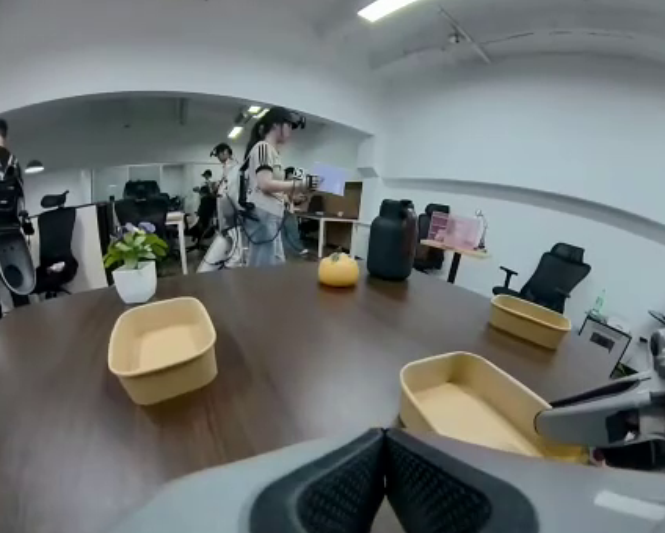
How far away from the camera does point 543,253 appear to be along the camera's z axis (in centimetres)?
187.3

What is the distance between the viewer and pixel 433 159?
9.455 feet

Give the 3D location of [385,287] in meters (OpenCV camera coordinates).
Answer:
(0.130, 0.051, 0.582)

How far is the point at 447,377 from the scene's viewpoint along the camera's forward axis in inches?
8.82

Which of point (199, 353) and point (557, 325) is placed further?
point (557, 325)

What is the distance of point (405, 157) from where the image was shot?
128.92 inches

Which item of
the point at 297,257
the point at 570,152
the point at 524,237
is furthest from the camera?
the point at 297,257

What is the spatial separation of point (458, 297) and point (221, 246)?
146.4cm

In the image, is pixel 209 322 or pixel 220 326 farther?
pixel 220 326

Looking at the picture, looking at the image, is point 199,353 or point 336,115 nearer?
point 199,353

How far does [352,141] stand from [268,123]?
10.503 feet

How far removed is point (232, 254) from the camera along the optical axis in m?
1.572

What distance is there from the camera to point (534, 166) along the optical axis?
1.849 meters

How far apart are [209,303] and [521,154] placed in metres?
2.904

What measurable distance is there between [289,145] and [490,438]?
7.209 m

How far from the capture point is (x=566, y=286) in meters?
1.448

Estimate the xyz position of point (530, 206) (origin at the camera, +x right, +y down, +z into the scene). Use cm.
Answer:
(201.0, -74.3, 197.6)

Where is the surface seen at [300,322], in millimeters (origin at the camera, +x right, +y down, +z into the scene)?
(-54, 89, 384)

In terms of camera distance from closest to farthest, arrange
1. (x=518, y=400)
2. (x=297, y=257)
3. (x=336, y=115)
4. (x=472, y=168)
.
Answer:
1. (x=518, y=400)
2. (x=472, y=168)
3. (x=336, y=115)
4. (x=297, y=257)

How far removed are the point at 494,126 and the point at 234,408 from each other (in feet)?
10.448

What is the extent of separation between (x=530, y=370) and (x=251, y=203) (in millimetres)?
1534

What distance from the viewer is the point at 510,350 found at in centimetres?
30.4

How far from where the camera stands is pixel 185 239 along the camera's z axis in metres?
4.265
